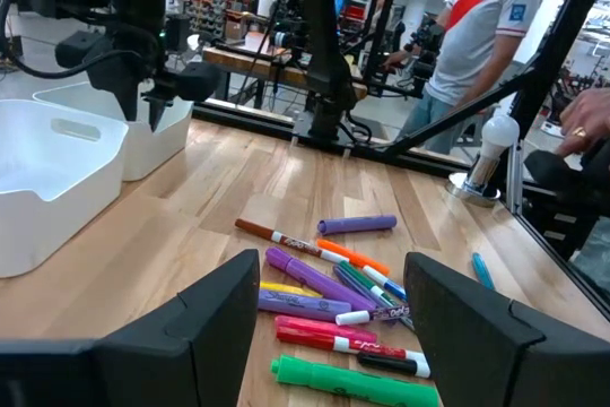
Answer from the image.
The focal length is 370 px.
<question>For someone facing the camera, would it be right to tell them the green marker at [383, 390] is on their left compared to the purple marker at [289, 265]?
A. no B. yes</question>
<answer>B</answer>
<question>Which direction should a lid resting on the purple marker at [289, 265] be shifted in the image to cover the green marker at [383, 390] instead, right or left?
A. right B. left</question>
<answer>A</answer>
